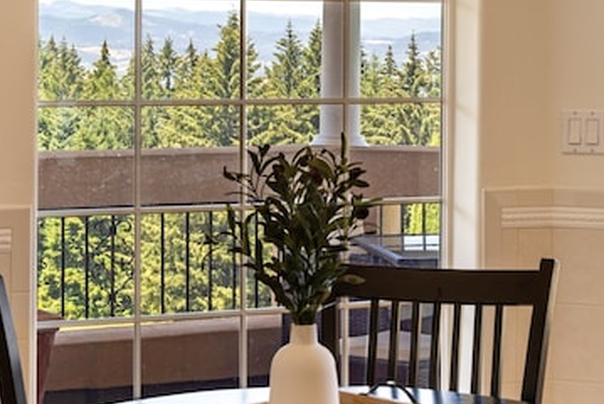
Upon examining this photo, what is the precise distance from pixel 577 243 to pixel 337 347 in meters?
0.75

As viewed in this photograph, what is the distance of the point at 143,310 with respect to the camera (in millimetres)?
3394

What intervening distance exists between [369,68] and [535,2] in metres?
0.52

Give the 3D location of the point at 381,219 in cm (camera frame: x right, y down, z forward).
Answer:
(23, 5, 360)

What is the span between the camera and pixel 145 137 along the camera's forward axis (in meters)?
3.39

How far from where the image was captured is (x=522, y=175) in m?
3.55

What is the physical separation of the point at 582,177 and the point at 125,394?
4.68ft

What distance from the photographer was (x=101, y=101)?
3.35 meters

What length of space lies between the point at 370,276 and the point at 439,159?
42.0 inches

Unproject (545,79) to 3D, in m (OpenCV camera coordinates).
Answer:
(0.71, -0.36, 3.56)

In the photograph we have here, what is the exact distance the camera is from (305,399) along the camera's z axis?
189 centimetres

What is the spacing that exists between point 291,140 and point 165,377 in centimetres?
76

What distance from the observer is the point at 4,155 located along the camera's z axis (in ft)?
10.4

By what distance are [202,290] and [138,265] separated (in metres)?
0.19

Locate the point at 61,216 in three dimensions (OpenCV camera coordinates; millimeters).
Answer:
(-641, 38, 3303)

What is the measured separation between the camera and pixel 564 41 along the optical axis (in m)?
3.53

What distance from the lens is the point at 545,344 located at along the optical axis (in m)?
2.53

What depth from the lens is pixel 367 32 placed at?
11.8 ft
